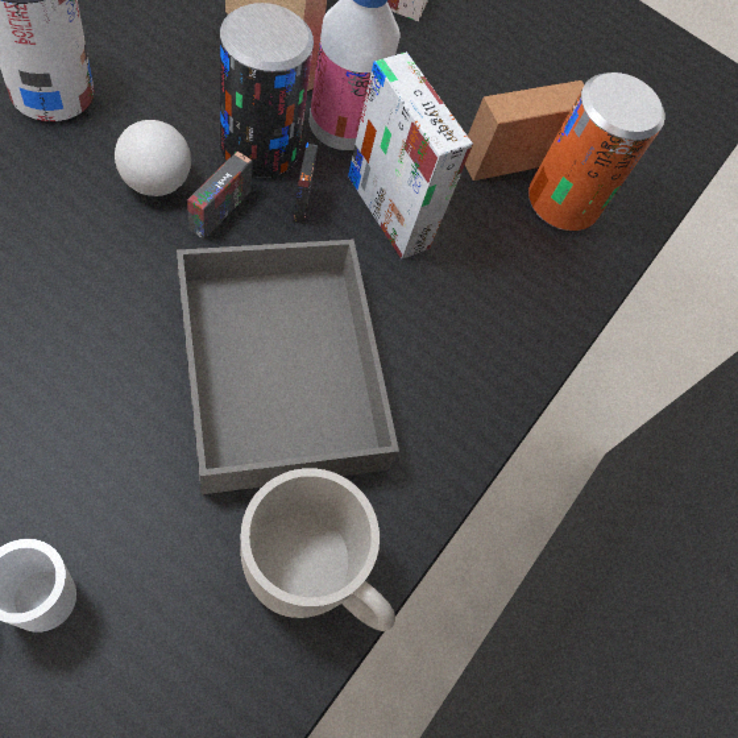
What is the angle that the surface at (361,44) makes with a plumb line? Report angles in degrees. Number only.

30

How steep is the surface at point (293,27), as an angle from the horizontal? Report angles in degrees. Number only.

0

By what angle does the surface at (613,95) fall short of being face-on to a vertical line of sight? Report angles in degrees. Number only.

0

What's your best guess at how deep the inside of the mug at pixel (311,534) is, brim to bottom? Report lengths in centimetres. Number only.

6.7

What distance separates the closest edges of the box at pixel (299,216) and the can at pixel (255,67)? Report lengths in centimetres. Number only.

1.8

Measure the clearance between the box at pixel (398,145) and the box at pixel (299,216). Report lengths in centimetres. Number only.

3.6

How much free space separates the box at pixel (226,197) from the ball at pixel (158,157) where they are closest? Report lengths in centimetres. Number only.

2.1

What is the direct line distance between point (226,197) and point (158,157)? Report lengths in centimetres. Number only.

5.6

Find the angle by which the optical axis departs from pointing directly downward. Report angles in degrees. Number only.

28

